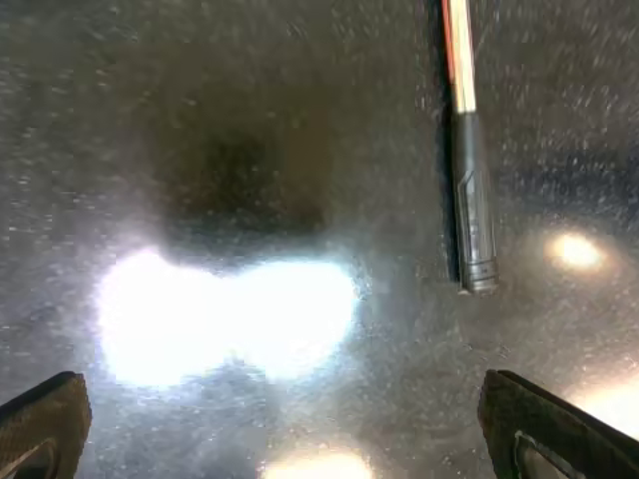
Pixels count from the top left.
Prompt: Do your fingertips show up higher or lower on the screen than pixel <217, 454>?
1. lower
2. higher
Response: 2. higher

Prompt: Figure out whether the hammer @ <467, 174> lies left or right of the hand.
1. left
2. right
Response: 2. right

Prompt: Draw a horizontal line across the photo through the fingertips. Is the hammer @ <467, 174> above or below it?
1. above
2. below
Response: 1. above

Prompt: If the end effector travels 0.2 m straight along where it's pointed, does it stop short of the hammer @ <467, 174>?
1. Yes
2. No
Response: 2. No

